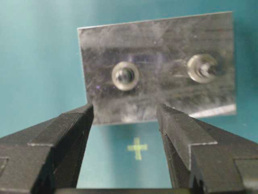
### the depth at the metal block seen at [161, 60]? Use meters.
0.258

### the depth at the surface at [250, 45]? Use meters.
0.275

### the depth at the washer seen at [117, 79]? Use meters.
0.210

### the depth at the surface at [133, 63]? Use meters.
0.260

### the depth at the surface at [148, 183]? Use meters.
0.306

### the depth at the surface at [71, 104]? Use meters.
0.298

